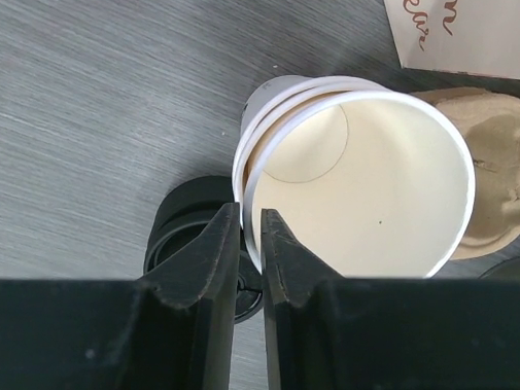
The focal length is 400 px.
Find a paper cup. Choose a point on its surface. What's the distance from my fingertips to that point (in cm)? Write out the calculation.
Where the fingertips would meet: pixel (248, 216), depth: about 14.9 cm
Paper cup: pixel (365, 172), depth: about 21.3 cm
Ahead = object depth - fingertip depth = 21.3 - 14.9 = 6.4 cm
Right of the fingertips: about 6.0 cm
Down from the fingertips: about -1.5 cm
Total distance = sqrt(ahead^2 + right^2 + down^2) = sqrt(6.4^2 + 6.0^2 + (-1.5)^2) = 8.9 cm
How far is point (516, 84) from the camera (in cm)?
29.4
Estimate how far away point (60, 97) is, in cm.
26.0
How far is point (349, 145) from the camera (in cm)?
22.8
